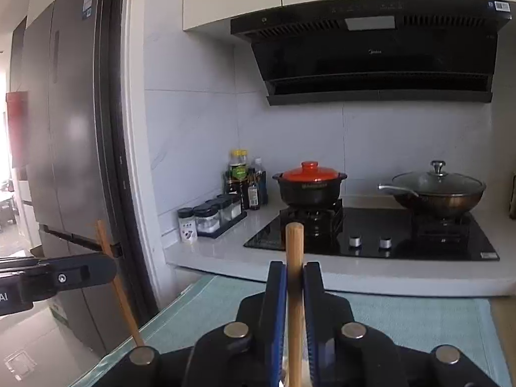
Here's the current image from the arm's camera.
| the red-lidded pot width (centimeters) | 22 |
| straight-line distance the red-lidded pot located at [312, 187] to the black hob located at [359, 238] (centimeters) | 22 |
